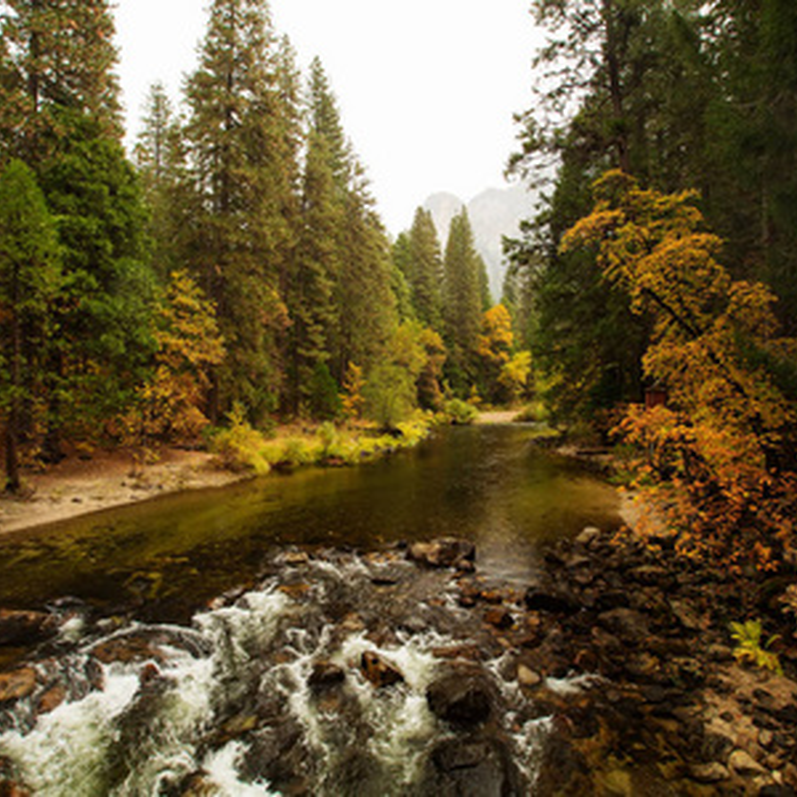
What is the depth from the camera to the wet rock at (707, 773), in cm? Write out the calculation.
Edge pixels: (690, 775), (727, 769)
Physical size across the line of sight ~ 33.8 cm
Apparent size = sqrt((727 - 690)**2 + (775 - 769)**2) = 37 px
Focal length ~ 450 px
Distance from the camera = focal length * physical size / apparent size = 450 * 33.8 / 37 = 411.1 cm
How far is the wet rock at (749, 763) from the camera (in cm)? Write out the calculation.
Edge pixels: (733, 750), (762, 774)
Physical size across the line of sight ~ 34.0 cm
Apparent size = sqrt((762 - 733)**2 + (774 - 750)**2) = 38 px
Distance from the camera = focal length * physical size / apparent size = 450 * 34.0 / 38 = 402.6 cm
